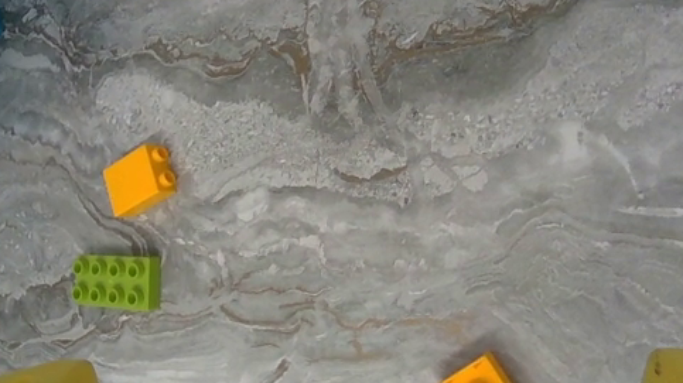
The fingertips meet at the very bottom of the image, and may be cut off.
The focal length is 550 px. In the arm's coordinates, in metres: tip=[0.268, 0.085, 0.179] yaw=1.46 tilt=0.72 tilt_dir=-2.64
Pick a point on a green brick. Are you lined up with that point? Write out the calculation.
Green brick: pixel (123, 283)
Going straight down, the gripper lands at: (540, 292)
Gap right in the picture ≈ -0.241 m
Gap up in the picture ≈ 0.001 m
Picture right, in the arm's axes = (cos(yaw), sin(yaw)) = (cos(1.46), sin(1.46)) = (0.111, 0.994)
Picture up, in the arm's axes = (-sin(yaw), cos(yaw)) = (-0.994, 0.111)
Move = gap right × picture right + gap up × picture up = -0.241 × (0.111, 0.994) + 0.001 × (-0.994, 0.111) = (-0.028, -0.239) m
New position = tip + move = (0.268, 0.085) + (-0.028, -0.239) = (0.240, -0.154) m
Distance to move = √((-0.028)² + (-0.239)²) = 0.241 m
Lined up (within 0.02 m)? 0.241 ≥ 0.02, so no
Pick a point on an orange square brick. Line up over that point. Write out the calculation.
Orange square brick: pixel (142, 177)
Going straight down, the gripper lands at: (540, 292)
Gap right in the picture ≈ -0.219 m
Gap up in the picture ≈ 0.063 m
Picture right, in the arm's axes = (cos(yaw), sin(yaw)) = (cos(1.46), sin(1.46)) = (0.111, 0.994)
Picture up, in the arm's axes = (-sin(yaw), cos(yaw)) = (-0.994, 0.111)
Move = gap right × picture right + gap up × picture up = -0.219 × (0.111, 0.994) + 0.063 × (-0.994, 0.111) = (-0.087, -0.211) m
New position = tip + move = (0.268, 0.085) + (-0.087, -0.211) = (0.181, -0.126) m
Distance to move = √((-0.087)² + (-0.211)²) = 0.228 m
Lined up to begin with (within 0.02 m)? 0.228 ≥ 0.02, so no
